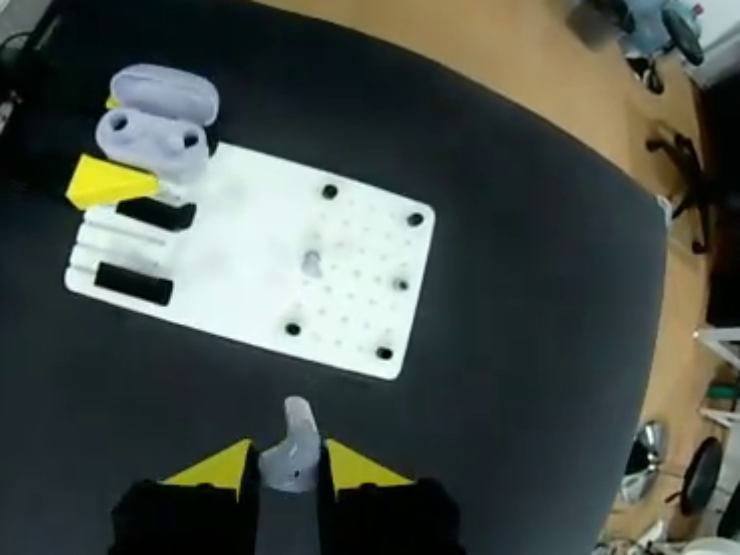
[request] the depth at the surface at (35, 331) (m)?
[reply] ~0.279 metres
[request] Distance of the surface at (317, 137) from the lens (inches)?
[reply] ~14.7 inches
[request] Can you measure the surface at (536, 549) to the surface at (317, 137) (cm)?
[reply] ~51.1 centimetres
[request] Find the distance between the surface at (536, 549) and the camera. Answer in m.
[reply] ~0.398 metres
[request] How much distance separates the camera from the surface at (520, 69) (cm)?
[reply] ~142.9 centimetres
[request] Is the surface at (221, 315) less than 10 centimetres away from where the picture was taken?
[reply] No
